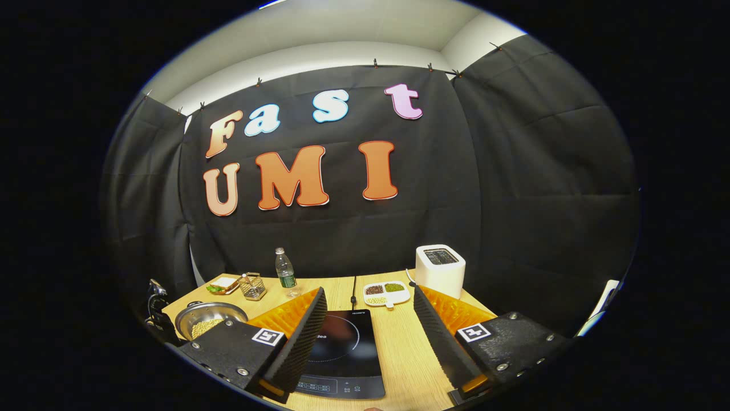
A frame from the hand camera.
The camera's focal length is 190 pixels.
Operator: Depth of pixel 481,218 from the viewer? Reply in plain English.
Robot: Close to 840 millimetres.
Operator: Estimate the distance that separates pixel 374,163 and pixel 435,243. Reply in plain English.
Robot: roughly 524 millimetres
Operator: Which of the two, pixel 398,329 or pixel 374,163, is further from the camera? Reply in plain English.
Robot: Pixel 374,163, it's more distant.
Operator: What's the z-distance of pixel 475,100 from the camera? Reply in plain English.
Robot: I'd estimate 742 millimetres.
